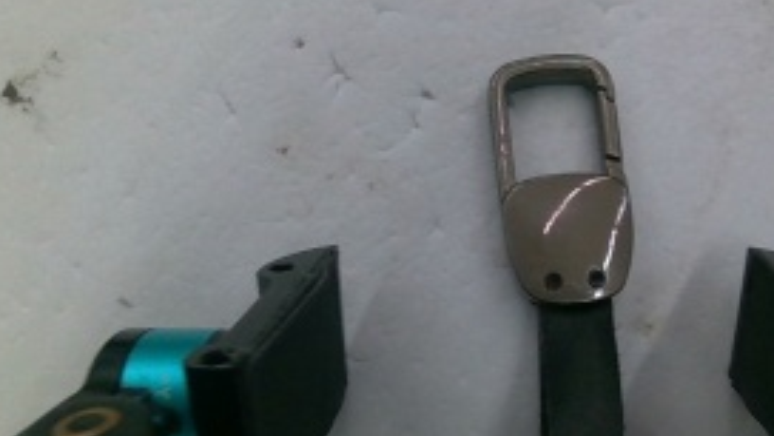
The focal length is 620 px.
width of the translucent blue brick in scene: not in the image
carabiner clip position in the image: (562, 161)
